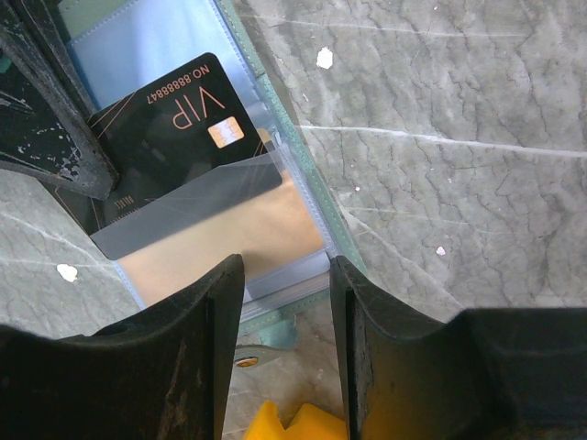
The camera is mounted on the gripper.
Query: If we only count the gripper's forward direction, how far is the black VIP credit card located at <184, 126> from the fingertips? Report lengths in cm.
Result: The fingertips would draw even with the black VIP credit card located at <184, 126> after a forward move of 2.7 cm.
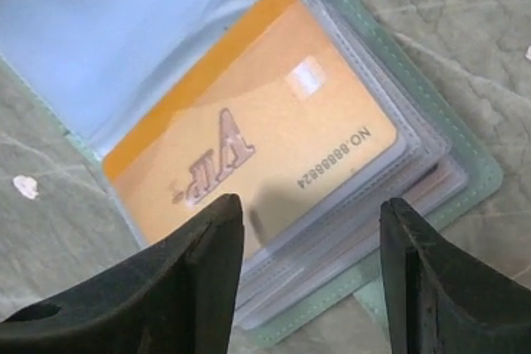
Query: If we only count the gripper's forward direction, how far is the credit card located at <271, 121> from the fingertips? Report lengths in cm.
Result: The fingertips would draw even with the credit card located at <271, 121> after a forward move of 1.9 cm.
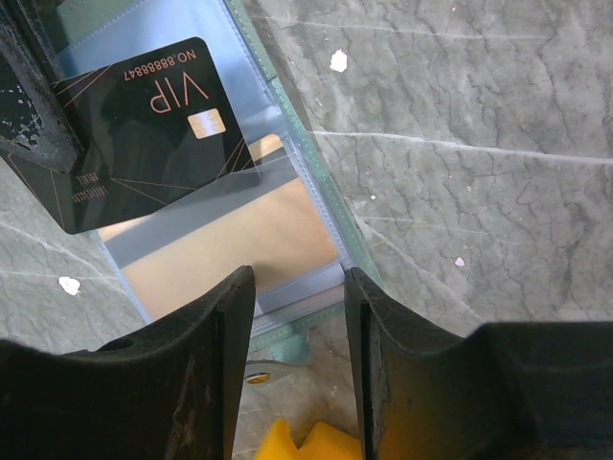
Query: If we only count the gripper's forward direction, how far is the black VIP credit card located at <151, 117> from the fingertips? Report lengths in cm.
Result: The fingertips would draw even with the black VIP credit card located at <151, 117> after a forward move of 2.8 cm.
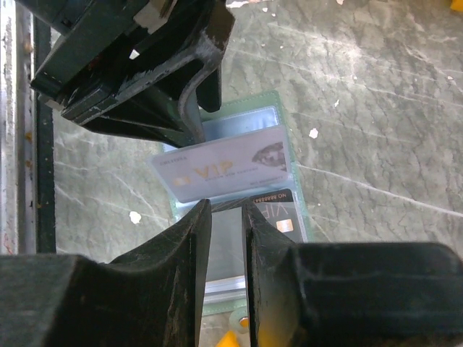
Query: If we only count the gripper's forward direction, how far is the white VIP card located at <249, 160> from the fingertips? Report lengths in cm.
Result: The fingertips would draw even with the white VIP card located at <249, 160> after a forward move of 4.4 cm.
